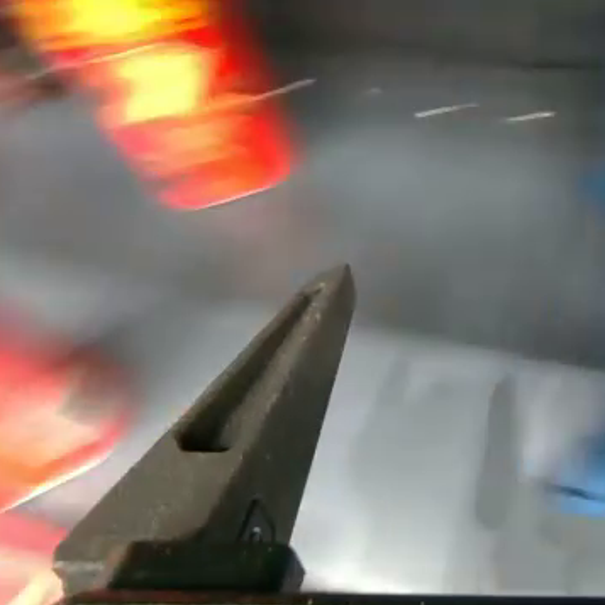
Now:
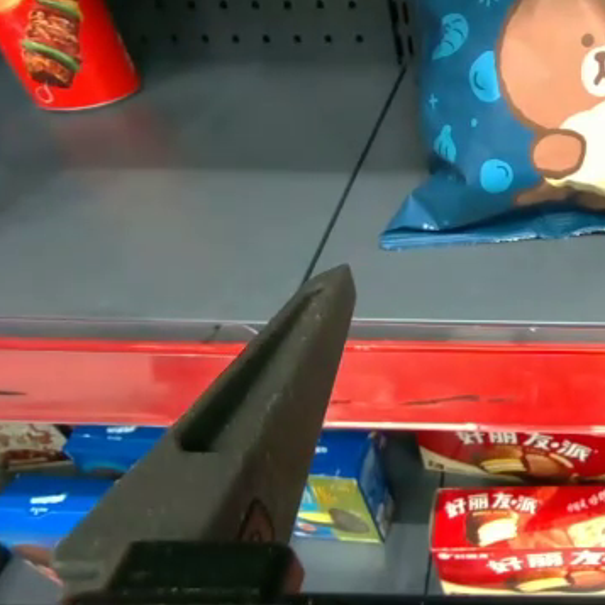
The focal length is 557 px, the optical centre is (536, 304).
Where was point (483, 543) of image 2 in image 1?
out of view
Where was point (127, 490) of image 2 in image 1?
on the gripper
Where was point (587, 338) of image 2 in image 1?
out of view
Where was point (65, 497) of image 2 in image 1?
hidden
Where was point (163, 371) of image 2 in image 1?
out of view
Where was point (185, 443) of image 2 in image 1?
on the gripper
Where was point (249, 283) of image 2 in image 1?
[410, 547]
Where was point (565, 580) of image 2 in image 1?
out of view
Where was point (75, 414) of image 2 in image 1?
out of view
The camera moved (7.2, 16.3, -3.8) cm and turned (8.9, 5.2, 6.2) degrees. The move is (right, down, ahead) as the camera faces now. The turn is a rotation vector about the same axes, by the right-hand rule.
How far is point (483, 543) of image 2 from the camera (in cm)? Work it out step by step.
In image 1: out of view, so can't triangulate
Estimated depth ≈ 47.4 cm
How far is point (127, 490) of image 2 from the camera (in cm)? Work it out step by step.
In image 1: it moves with the camera, so can't triangulate
Estimated depth ≈ 6.8 cm
